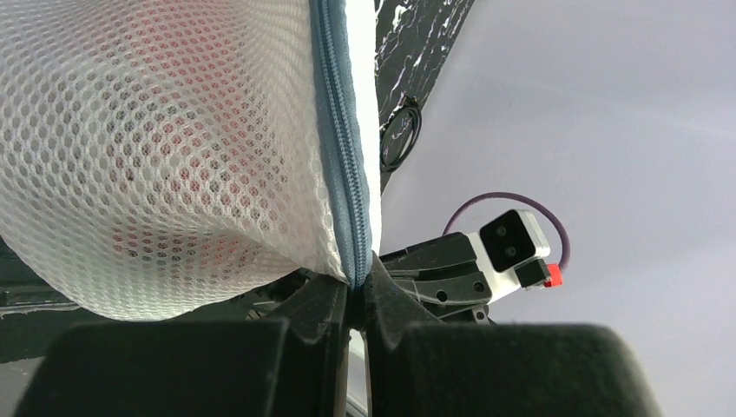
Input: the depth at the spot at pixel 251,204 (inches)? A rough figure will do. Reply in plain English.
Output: Depth: 5 inches.
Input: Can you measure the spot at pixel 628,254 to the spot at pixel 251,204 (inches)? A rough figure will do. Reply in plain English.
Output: Close to 29 inches.
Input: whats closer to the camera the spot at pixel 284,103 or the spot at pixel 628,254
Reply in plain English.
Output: That's the spot at pixel 284,103.
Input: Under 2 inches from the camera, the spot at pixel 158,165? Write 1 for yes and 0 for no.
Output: 0
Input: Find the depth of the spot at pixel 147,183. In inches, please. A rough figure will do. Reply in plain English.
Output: Around 5 inches.
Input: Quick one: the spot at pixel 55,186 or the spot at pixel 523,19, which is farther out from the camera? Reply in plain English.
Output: The more distant is the spot at pixel 523,19.
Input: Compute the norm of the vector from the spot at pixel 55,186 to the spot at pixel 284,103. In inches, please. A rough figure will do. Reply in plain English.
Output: Roughly 3 inches in a straight line.
